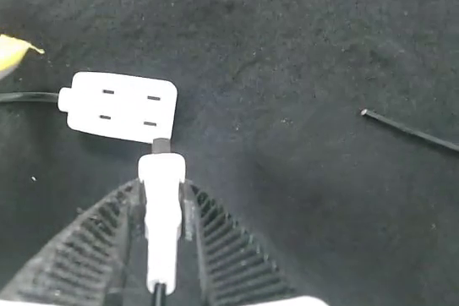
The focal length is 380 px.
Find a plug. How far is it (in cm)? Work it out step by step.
Pixel: (162, 171)
Opposite edges: (161, 154), (161, 282)
Span in pixels = 282 − 154 = 128 px
Actual span ≈ 4.1 cm
Distance = focal length × actual span / span in pixels = 380 × 4.1 / 128 = 12.2 cm
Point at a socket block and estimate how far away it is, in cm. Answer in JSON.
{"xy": [118, 105], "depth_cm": 17.9}
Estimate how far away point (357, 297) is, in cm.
19.9
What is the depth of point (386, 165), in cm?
19.9
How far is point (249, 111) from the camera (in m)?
0.20
